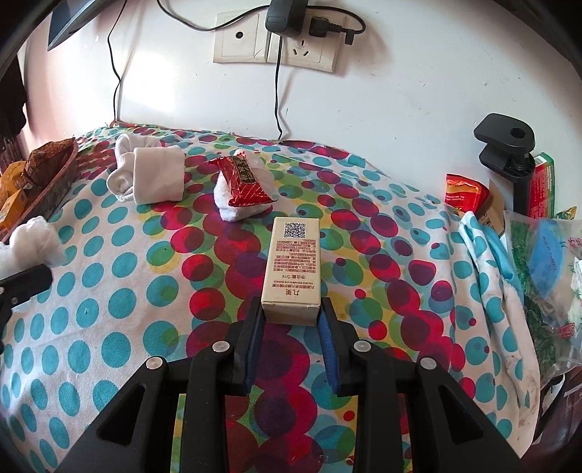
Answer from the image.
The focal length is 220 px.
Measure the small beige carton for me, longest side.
64 mm
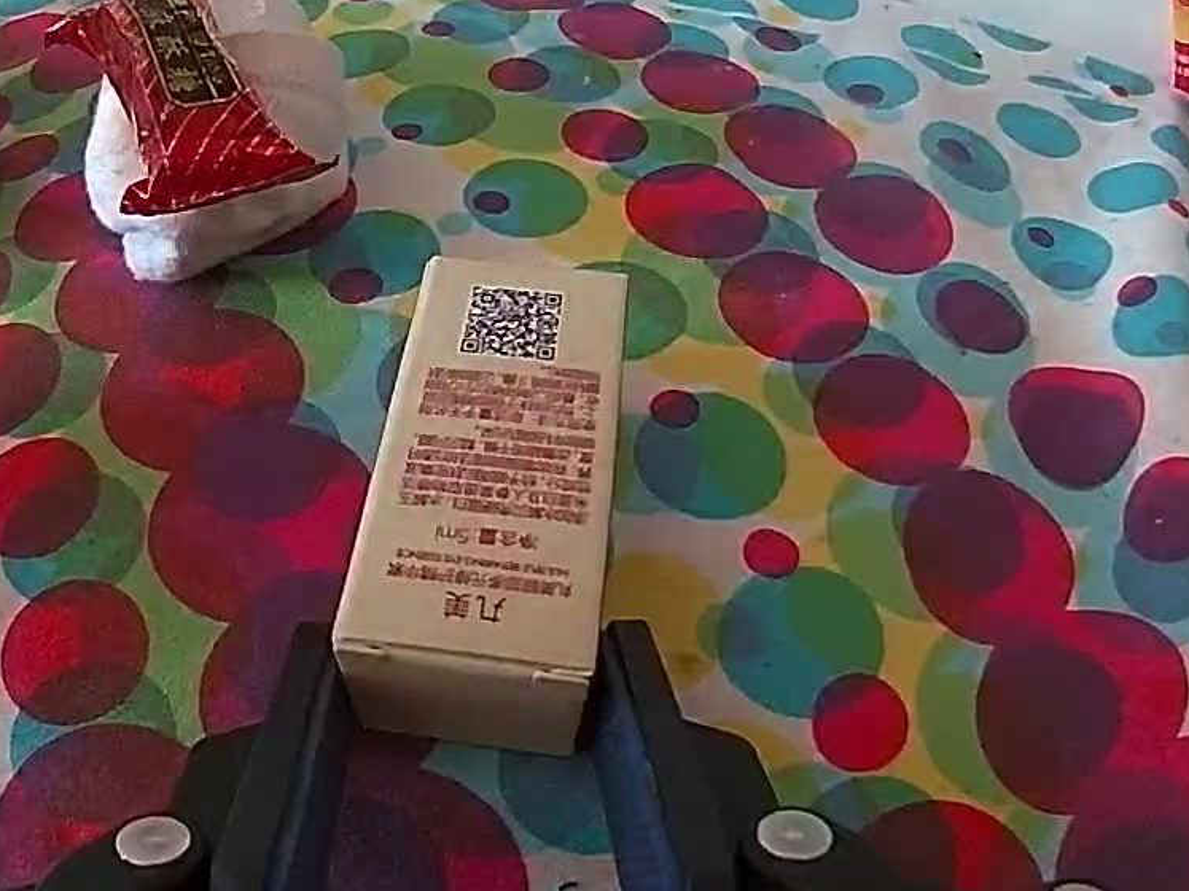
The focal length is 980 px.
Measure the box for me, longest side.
66 mm
